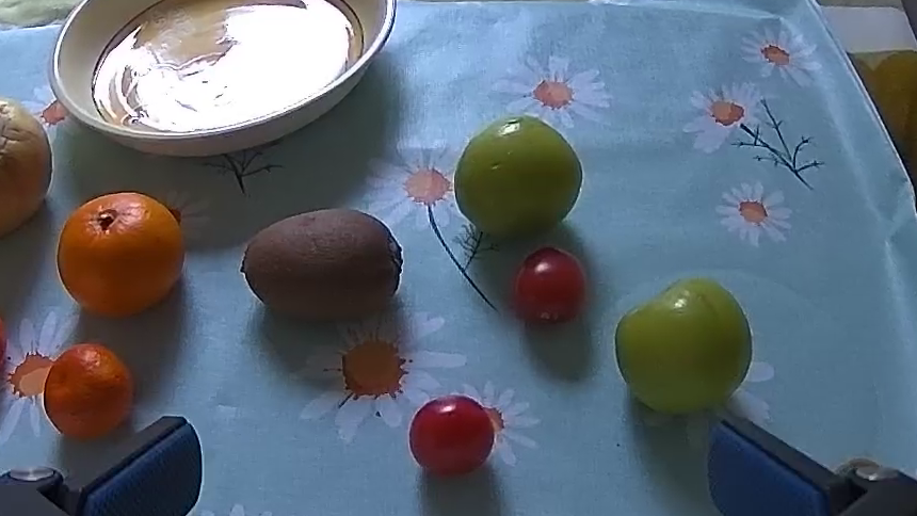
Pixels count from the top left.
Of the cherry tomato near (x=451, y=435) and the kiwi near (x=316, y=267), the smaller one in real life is the cherry tomato.
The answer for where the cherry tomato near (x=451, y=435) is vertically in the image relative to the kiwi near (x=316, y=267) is down.
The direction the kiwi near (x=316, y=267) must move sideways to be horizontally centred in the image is right.
